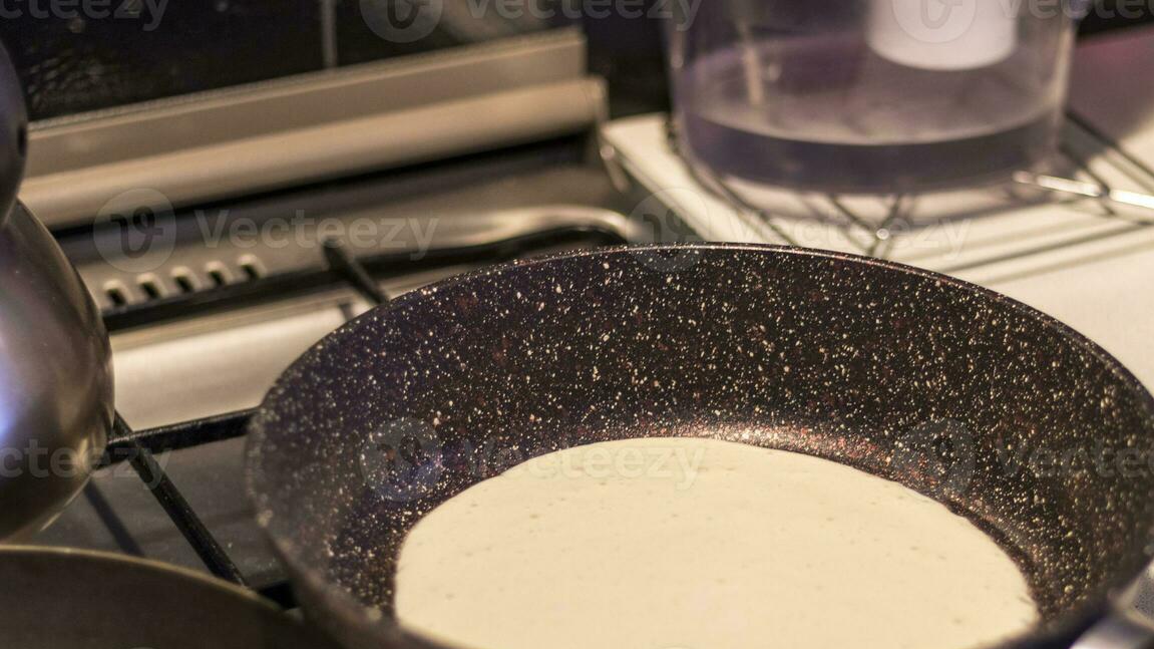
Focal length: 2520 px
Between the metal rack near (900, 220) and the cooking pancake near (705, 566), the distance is 35 cm.
